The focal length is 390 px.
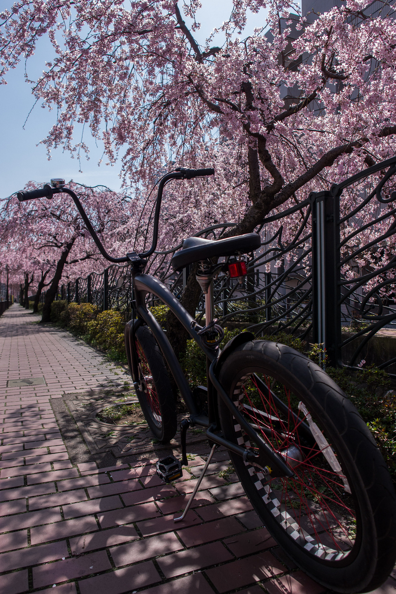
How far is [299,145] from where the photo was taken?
677cm

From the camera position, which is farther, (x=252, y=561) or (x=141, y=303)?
(x=141, y=303)

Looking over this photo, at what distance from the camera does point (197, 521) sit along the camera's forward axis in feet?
6.28

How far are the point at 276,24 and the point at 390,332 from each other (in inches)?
195

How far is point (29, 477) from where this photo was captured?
7.88ft

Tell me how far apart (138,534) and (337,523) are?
92 cm

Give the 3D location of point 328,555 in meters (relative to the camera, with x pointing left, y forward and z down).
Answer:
(-0.46, 1.40, 0.92)

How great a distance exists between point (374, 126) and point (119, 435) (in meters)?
5.15

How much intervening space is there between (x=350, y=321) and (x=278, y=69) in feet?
14.8

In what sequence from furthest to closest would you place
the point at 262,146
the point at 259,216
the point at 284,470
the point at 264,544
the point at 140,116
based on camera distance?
1. the point at 140,116
2. the point at 262,146
3. the point at 259,216
4. the point at 264,544
5. the point at 284,470

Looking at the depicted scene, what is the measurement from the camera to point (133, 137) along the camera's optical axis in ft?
22.1

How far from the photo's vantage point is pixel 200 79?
5168 mm

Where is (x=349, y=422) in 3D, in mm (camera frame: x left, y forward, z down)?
(-460, 1194, 380)

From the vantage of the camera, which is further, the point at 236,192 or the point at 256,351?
the point at 236,192

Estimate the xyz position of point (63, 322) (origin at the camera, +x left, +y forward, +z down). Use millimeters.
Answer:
(5725, 16734, 1078)

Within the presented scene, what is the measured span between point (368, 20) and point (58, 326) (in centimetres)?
1516

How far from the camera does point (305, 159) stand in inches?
276

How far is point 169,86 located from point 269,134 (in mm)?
1526

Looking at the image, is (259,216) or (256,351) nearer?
(256,351)

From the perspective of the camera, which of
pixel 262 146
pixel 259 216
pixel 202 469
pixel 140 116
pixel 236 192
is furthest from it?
pixel 236 192

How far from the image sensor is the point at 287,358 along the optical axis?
1.39 m

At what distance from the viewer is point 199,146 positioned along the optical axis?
21.8 ft

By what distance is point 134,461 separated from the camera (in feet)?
8.59
